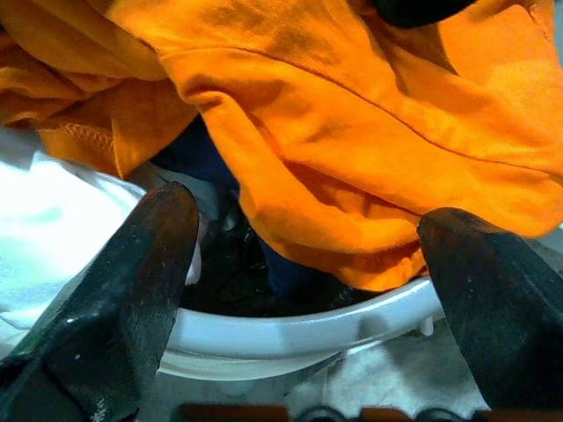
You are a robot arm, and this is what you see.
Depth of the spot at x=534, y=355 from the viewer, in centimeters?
Around 6 centimeters.
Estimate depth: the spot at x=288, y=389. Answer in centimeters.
I'd say 64 centimeters.
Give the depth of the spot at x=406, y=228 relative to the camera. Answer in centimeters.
About 15 centimeters.
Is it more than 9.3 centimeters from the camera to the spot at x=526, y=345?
no
